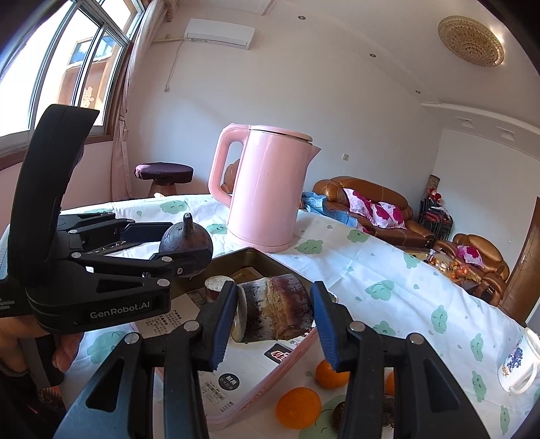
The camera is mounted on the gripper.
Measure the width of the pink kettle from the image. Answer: 18.4 centimeters
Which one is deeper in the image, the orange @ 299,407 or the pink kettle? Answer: the pink kettle
